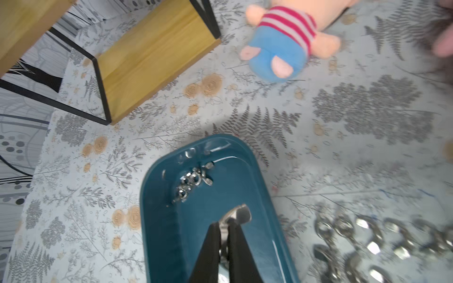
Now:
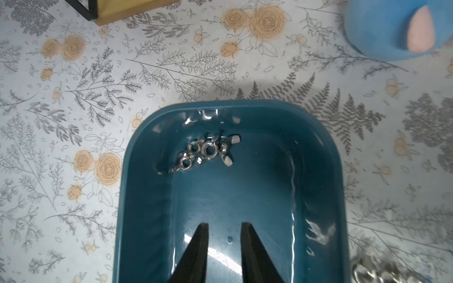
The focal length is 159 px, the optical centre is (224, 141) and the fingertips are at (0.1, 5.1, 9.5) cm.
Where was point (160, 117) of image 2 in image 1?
[156, 167]
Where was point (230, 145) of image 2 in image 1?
[207, 170]
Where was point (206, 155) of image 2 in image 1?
[194, 182]
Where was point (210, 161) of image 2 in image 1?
[198, 186]
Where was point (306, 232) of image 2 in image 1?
[271, 212]
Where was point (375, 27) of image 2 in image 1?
[262, 70]
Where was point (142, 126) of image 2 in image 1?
[145, 177]
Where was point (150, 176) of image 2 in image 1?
[160, 210]
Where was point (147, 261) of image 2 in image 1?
[169, 268]
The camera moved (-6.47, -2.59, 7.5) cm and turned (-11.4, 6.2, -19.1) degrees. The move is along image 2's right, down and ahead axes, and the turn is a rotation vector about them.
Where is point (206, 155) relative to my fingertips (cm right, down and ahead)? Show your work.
Match in image 1: (194, 182)
Lens distortion: small
Without the rotation = (194, 182) rotated by (11.4, -6.2, 19.1) degrees = (170, 136)
Shift in x = 170 - 206 = -36 px
Pixels from centre = 170 - 224 = -54 px
Depth = (focal length × move right - pixels from centre × move ahead) / shift = (159 × (-6.47) - (-54) × 7.5) / (-36) = (-1028.73 - (-405)) / (-36) = -623.73 / (-36) = 17.3 cm
Right of the camera = (x - centre x) × depth / focal length = (206 - 224) × 17.3 / 159 = -2.0 cm
Down from the camera = (y - centre y) × depth / focal length = (155 - 141) × 17.3 / 159 = 1.5 cm
Offset = (right, down, depth) - fingertips = (-2.0, 1.5, 17.3) - (0.1, 5.1, 9.5) = (-2.1, -3.6, 7.8) cm
If I closed now, would that point be between the fingertips? no
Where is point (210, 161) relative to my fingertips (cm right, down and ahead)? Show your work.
Match in image 1: (198, 186)
Lens distortion: small
Without the rotation = (198, 186) rotated by (11.4, -6.2, 19.1) degrees = (173, 141)
Shift in x = 173 - 210 = -37 px
Pixels from centre = 173 - 224 = -51 px
Depth = (focal length × move right - pixels from centre × move ahead) / shift = (159 × (-6.47) - (-51) × 7.5) / (-37) = (-1028.73 - (-382.5)) / (-37) = -646.23 / (-37) = 17.5 cm
Right of the camera = (x - centre x) × depth / focal length = (210 - 224) × 17.5 / 159 = -1.5 cm
Down from the camera = (y - centre y) × depth / focal length = (161 - 141) × 17.5 / 159 = 2.2 cm
Offset = (right, down, depth) - fingertips = (-1.5, 2.2, 17.5) - (0.1, 5.1, 9.5) = (-1.6, -2.9, 8.0) cm
If I closed now, would that point be between the fingertips? no
